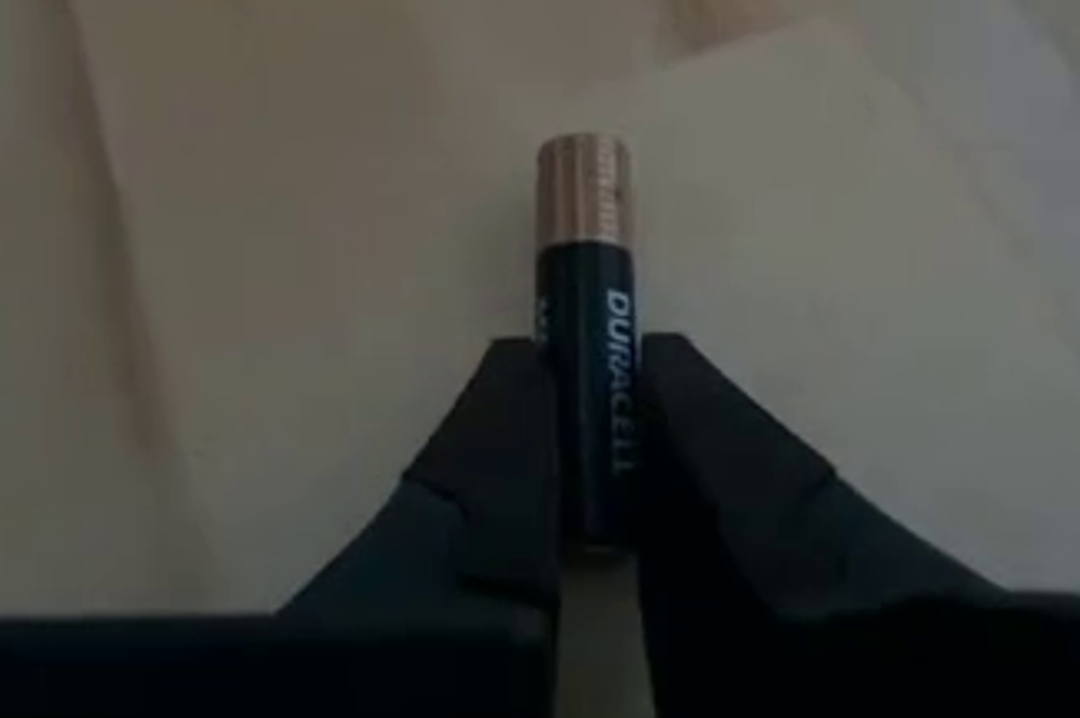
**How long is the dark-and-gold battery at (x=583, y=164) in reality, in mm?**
About 43 mm, I think.

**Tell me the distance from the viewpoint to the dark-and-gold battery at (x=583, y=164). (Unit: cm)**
The dark-and-gold battery at (x=583, y=164) sits about 11.4 cm away.

